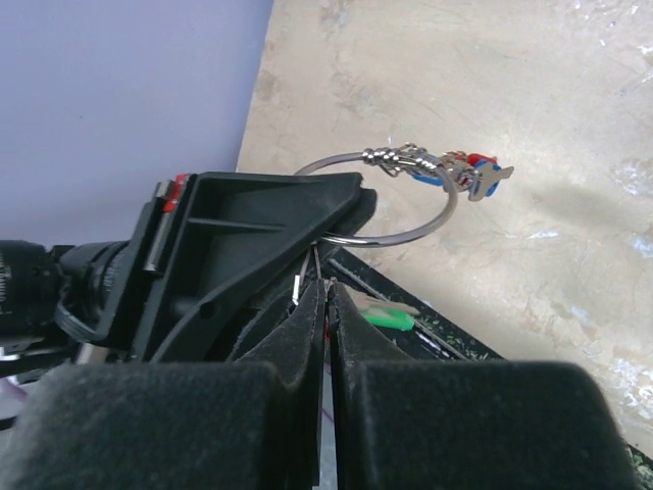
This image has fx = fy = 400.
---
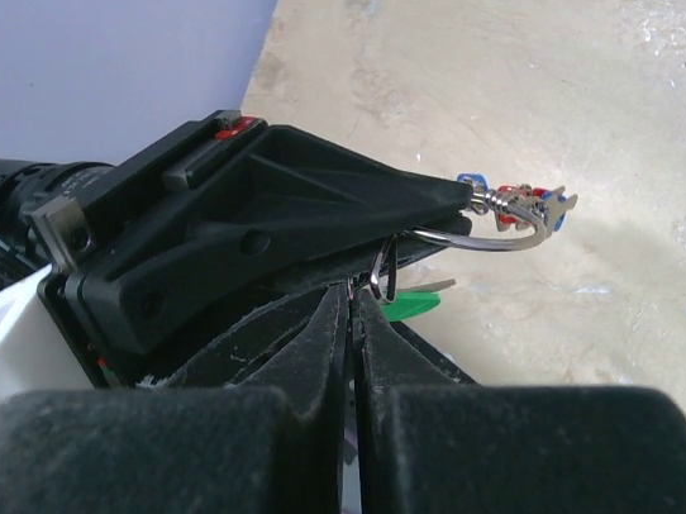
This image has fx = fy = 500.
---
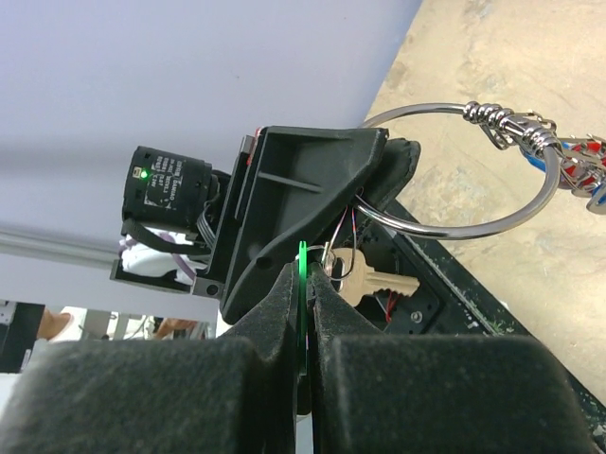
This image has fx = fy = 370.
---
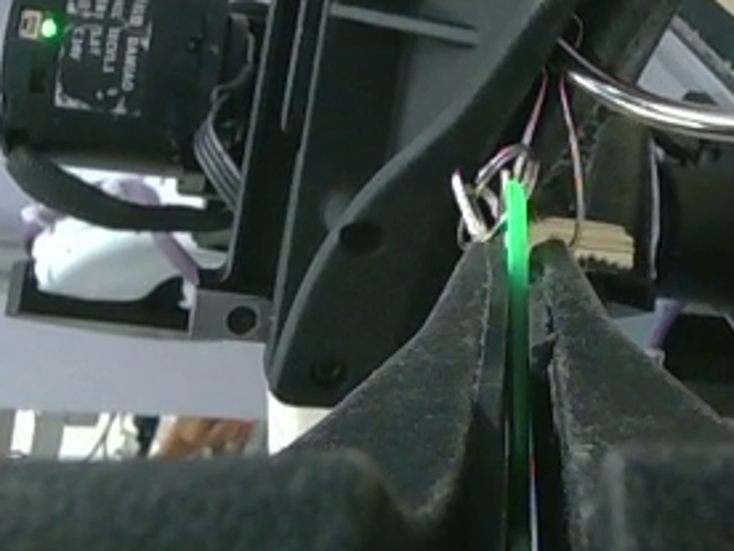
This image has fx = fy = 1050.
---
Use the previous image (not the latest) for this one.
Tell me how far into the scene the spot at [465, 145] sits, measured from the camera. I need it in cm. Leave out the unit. 43.7
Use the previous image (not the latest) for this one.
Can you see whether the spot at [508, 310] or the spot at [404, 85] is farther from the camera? spot at [404, 85]
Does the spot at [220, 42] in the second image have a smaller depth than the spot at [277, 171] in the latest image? no
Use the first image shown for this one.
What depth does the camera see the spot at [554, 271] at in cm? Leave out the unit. 33.8
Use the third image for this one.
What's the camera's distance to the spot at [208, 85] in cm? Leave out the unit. 58.7
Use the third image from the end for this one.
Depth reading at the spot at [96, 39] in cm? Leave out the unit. 52.9
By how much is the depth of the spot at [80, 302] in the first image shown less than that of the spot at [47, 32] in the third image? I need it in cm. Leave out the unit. 28.2
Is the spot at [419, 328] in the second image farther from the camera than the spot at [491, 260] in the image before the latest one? yes
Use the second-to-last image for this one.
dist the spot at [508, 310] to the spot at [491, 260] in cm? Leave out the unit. 5.3
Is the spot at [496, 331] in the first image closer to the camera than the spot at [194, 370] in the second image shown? no
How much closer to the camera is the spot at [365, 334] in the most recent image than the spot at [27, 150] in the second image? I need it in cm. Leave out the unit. 34.2
